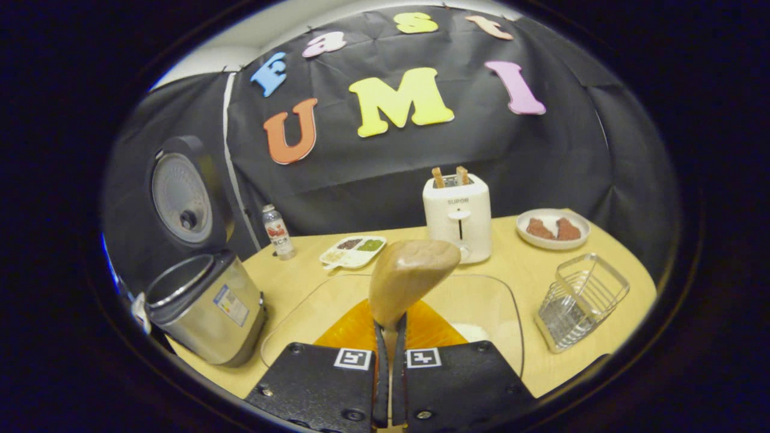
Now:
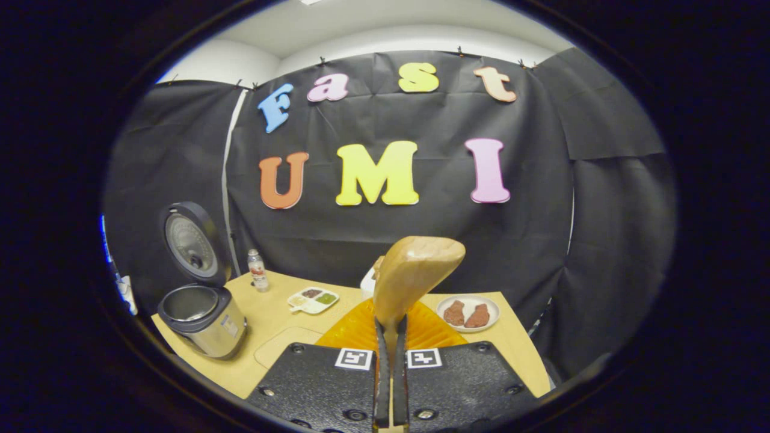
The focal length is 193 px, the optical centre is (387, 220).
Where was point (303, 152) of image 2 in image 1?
[310, 98]
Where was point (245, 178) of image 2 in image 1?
[250, 145]
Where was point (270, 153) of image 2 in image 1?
[273, 112]
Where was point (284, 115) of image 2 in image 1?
[281, 76]
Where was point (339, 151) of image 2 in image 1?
[351, 88]
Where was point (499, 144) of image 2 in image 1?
[517, 66]
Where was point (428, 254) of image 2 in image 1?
moved
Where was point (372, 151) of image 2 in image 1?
[389, 80]
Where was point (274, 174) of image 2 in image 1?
[281, 129]
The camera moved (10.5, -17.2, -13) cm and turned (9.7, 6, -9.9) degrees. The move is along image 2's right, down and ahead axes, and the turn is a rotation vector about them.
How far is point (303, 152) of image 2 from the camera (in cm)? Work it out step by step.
Same point in image 1: (310, 98)
Lens distortion: too large to triangulate
Depth by eye ≈ 84.2 cm
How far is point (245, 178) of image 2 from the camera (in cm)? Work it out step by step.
Same point in image 1: (250, 145)
Lens distortion: too large to triangulate
Depth by eye ≈ 88.0 cm
